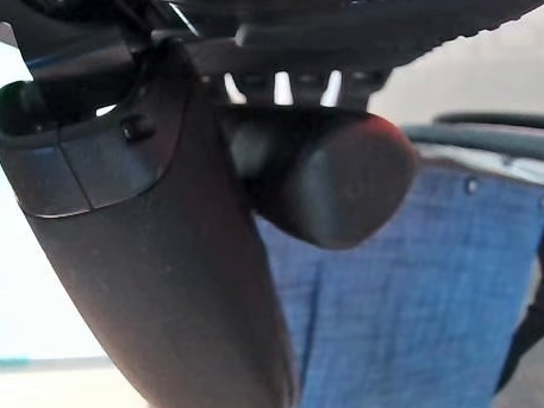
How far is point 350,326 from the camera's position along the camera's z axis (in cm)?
33.5

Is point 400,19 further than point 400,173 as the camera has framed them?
No

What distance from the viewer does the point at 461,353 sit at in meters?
0.43

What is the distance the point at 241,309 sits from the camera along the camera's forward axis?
7.8 cm

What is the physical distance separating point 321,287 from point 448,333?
198mm

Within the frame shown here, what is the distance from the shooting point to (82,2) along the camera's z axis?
0.06 meters

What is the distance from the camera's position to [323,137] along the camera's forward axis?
0.296ft

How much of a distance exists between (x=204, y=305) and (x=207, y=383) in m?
0.02

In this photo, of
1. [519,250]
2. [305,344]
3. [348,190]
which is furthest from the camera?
[519,250]

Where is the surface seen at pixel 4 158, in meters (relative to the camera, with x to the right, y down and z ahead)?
(-0.045, -0.008, 0.059)

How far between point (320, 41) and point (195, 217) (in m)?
0.04

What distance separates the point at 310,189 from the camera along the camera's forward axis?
0.302 feet

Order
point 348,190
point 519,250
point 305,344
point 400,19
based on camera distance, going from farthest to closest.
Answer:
point 519,250 > point 305,344 > point 348,190 > point 400,19

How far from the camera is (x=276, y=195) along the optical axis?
0.10m

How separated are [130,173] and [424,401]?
1.476 ft

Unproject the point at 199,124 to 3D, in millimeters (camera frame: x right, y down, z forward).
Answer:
(-14, -15, 67)

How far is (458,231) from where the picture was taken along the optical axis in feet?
1.33

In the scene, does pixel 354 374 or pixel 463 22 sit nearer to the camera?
pixel 463 22

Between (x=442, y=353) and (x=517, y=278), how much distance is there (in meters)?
0.15

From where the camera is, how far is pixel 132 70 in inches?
2.39

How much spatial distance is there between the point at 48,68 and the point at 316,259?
26.8 centimetres

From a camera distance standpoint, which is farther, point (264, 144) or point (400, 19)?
point (264, 144)

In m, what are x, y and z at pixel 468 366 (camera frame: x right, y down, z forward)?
(0.231, 0.191, 0.440)
